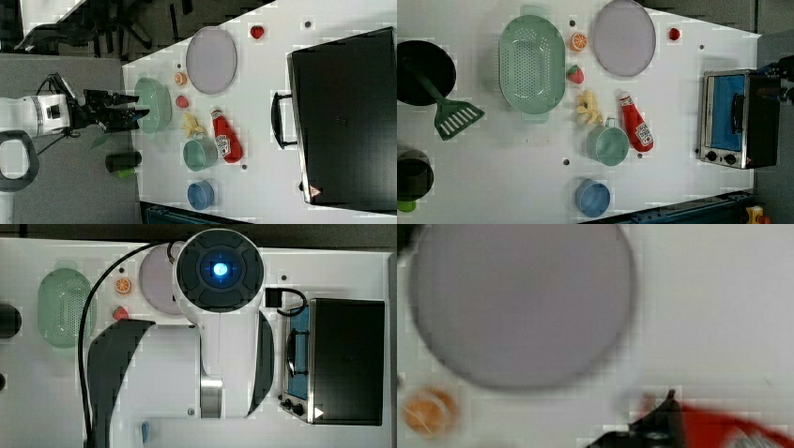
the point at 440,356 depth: 555 mm
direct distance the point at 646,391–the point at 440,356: 217 mm
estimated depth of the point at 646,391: 544 mm
